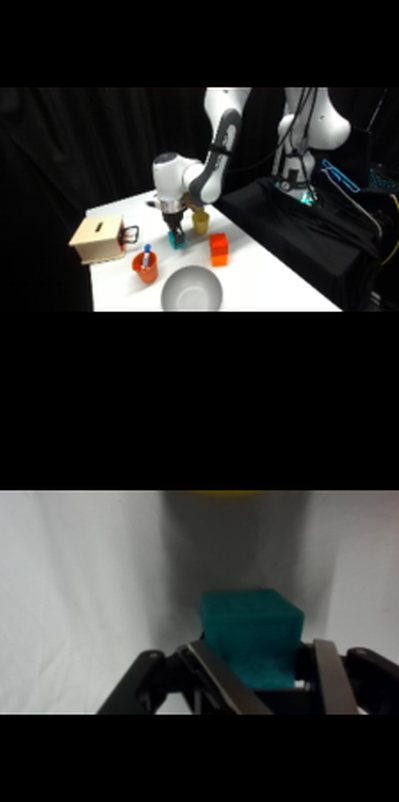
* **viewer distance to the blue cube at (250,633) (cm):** 11.4
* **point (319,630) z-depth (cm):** 17.5
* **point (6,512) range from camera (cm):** 15.4
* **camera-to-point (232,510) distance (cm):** 14.9
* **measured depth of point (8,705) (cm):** 21.0
